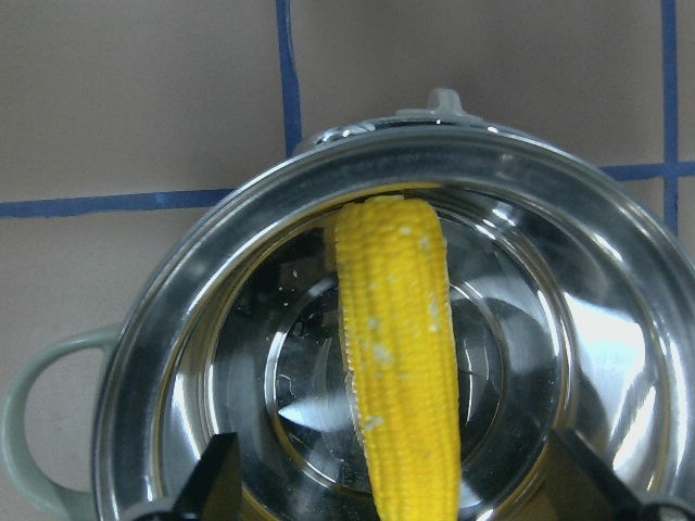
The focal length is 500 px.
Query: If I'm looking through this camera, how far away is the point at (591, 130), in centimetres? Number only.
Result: 33.3
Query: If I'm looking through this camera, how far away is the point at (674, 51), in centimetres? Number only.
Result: 33.6
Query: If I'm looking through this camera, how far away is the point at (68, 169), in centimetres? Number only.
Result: 30.1
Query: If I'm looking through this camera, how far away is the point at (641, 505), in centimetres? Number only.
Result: 10.8
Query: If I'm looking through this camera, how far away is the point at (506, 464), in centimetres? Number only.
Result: 28.3
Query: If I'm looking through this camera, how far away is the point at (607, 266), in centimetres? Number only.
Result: 21.9
